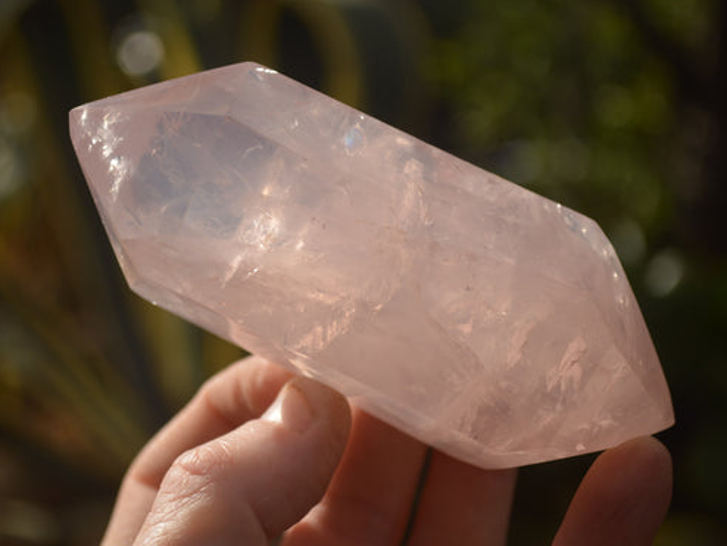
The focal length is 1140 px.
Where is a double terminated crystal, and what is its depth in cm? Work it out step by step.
Location: (371, 267)
Opposite edges: (71, 112), (671, 412)
Span in pixels = sqrt((671 - 71)**2 + (412 - 112)**2) = 671 px
Real span ~ 11.5 cm
Distance = focal length * real span / span in pixels = 1140 * 11.5 / 671 = 19.5 cm
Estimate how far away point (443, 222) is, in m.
0.20
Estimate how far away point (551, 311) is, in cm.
19.6
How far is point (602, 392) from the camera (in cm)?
20.0
